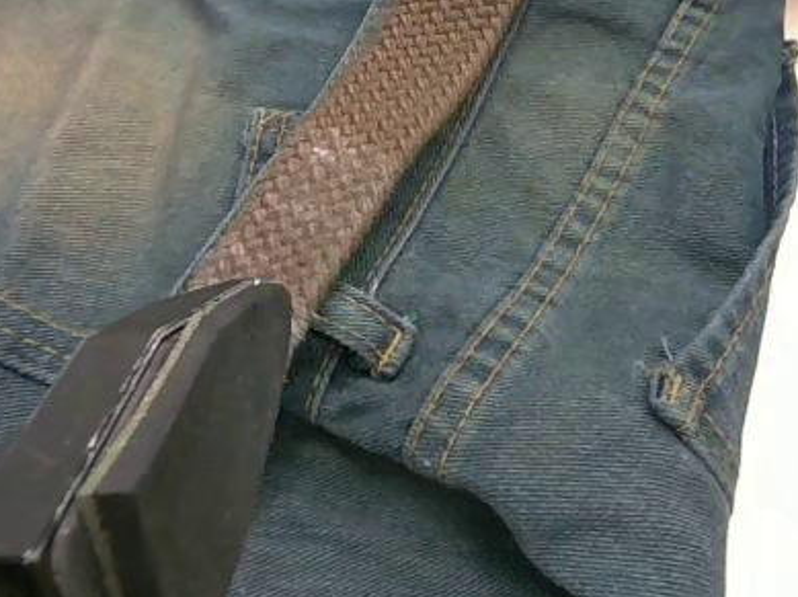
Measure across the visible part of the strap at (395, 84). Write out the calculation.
Real size ≈ 2.6 cm
Endpoints: (360, 60), (448, 120)
Apparent size = √((448 − 360)² + (120 − 60)²) = 107 px
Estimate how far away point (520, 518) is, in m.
0.15
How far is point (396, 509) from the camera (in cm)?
16.2
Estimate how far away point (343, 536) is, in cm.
15.8
